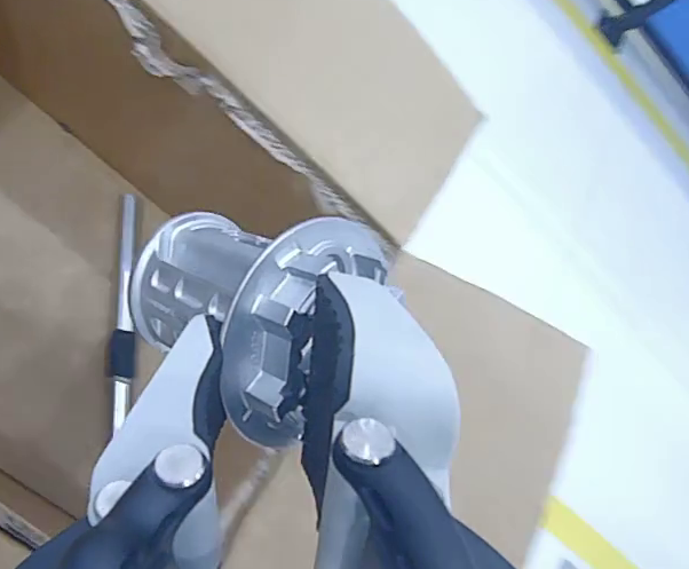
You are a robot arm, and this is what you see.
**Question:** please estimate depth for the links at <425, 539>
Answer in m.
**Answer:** 0.076 m.

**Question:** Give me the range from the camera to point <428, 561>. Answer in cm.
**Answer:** 7.3 cm.

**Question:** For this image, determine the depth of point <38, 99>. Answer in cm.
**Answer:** 37.5 cm.

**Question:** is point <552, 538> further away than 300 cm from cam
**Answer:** No.

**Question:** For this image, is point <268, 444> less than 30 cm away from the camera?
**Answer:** Yes.

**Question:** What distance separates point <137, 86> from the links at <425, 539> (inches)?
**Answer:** 12.0 in.

